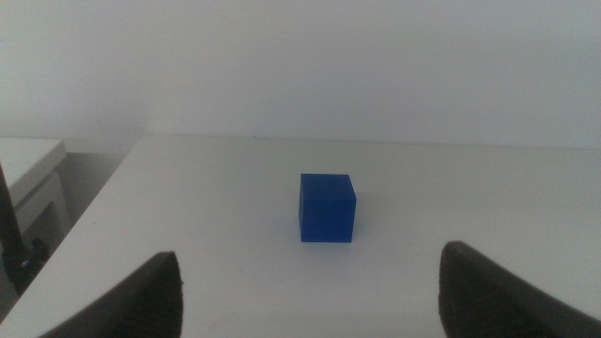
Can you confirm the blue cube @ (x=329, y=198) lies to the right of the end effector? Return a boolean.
True
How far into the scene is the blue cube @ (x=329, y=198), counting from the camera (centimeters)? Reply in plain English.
Depth: 38.8cm.
